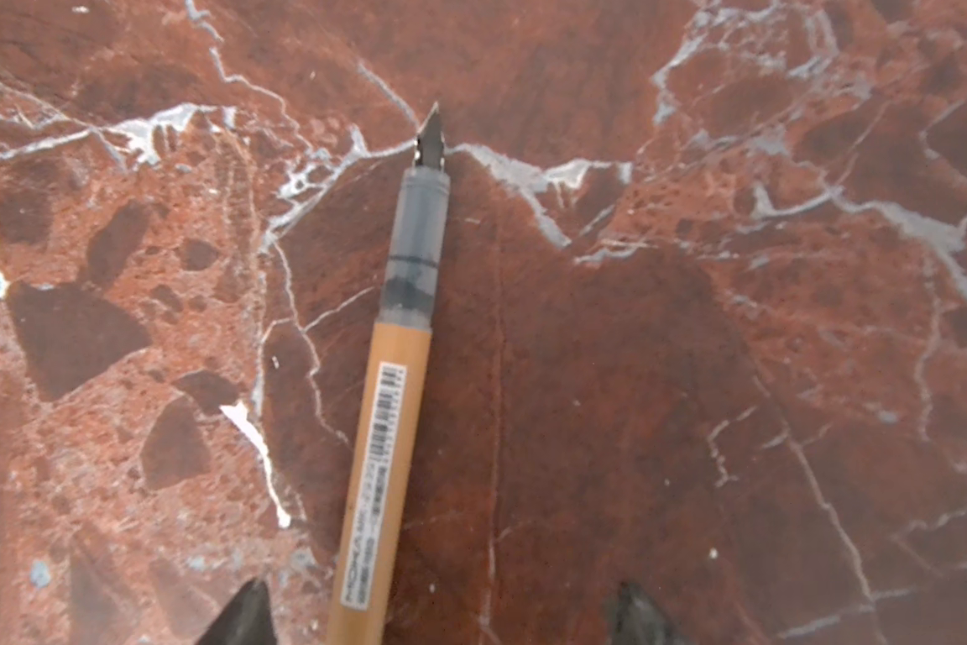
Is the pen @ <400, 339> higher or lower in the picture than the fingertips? Higher
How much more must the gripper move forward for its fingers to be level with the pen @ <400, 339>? 33 millimeters
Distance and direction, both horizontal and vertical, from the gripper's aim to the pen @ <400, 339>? Left: 5 millimeters and up: 28 millimeters
